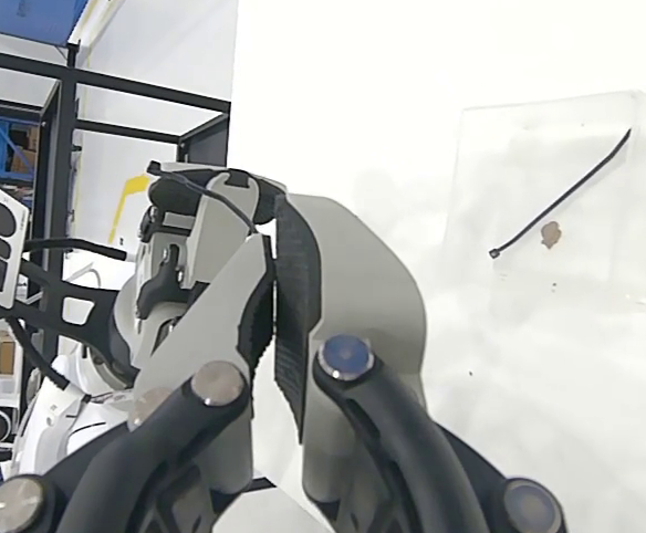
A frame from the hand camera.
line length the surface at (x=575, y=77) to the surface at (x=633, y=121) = 4.2 centimeters
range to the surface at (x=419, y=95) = 38.2 centimeters
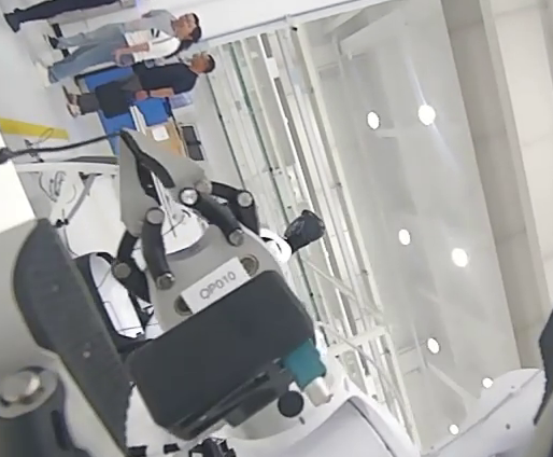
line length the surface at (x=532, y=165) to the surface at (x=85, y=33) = 416.9 centimeters
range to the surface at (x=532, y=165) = 441.2 centimeters
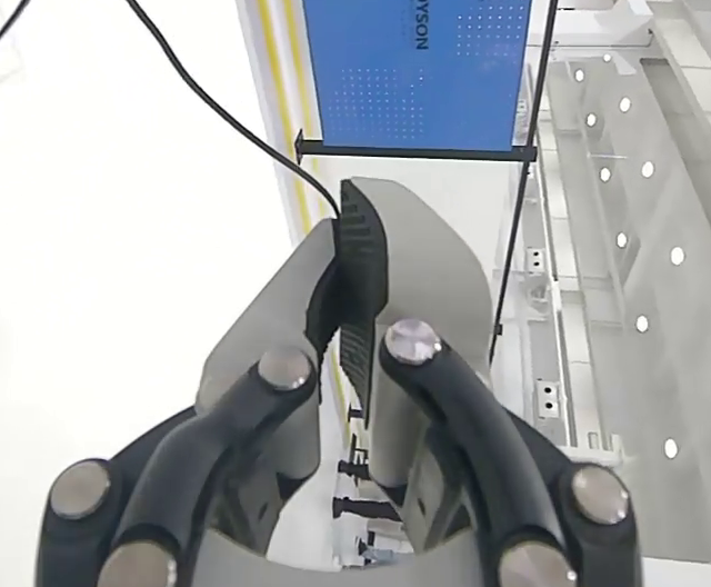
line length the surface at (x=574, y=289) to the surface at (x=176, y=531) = 635.0 centimeters
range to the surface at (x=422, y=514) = 9.0 centimeters
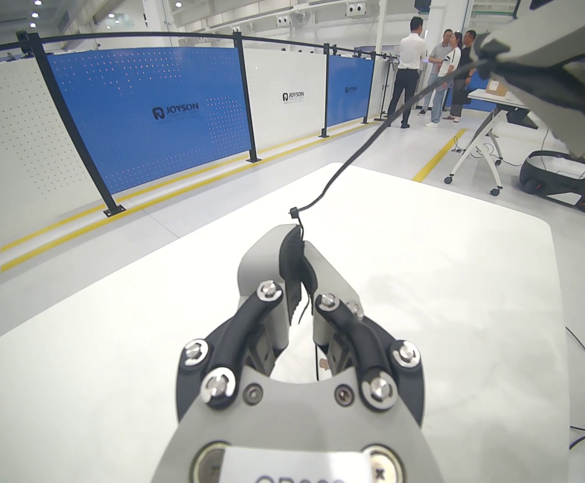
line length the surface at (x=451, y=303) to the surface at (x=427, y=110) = 528.7 centimeters
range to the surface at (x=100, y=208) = 162.4 centimeters
